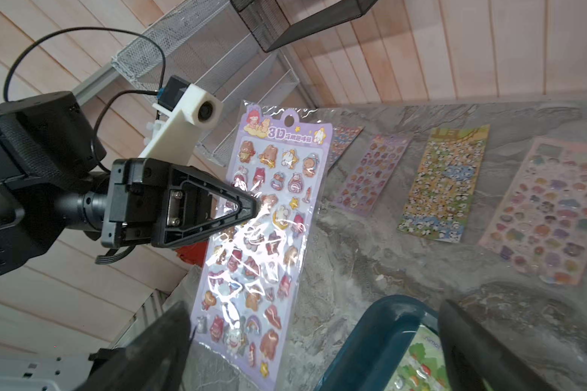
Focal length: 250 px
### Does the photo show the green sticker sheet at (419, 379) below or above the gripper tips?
below

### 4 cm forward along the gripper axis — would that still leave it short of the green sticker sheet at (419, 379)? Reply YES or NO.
YES

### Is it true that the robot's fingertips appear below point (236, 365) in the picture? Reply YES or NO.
NO

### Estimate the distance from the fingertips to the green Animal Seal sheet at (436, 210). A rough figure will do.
37 cm

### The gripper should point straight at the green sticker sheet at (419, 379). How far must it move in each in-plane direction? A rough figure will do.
11 cm to the right / 22 cm down

